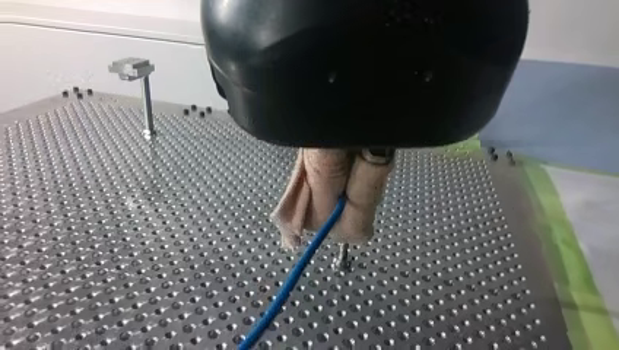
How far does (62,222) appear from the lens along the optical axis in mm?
453

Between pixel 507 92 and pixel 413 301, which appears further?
pixel 507 92

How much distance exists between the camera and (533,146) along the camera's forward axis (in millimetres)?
800

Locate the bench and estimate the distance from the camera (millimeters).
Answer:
(110, 241), 430 millimeters

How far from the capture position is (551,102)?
0.933m

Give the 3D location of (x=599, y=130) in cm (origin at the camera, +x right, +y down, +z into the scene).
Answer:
(53.7, -11.0, 83.8)

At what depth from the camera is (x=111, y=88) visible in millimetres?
1308

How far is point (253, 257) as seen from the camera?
16.75 inches

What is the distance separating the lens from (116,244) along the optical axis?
426mm

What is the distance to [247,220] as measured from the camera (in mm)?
483

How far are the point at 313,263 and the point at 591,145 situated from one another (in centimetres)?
63.9

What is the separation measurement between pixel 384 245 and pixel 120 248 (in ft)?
0.850

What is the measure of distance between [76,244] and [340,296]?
0.254m

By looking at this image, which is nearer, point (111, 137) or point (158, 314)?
point (158, 314)

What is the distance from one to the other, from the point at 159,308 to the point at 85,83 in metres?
1.178

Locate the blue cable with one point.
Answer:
(292, 282)

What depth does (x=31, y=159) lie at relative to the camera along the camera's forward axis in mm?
573

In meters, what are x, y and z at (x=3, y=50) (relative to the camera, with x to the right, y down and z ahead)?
(-0.919, -0.410, 1.308)

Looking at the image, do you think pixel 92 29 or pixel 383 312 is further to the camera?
pixel 92 29
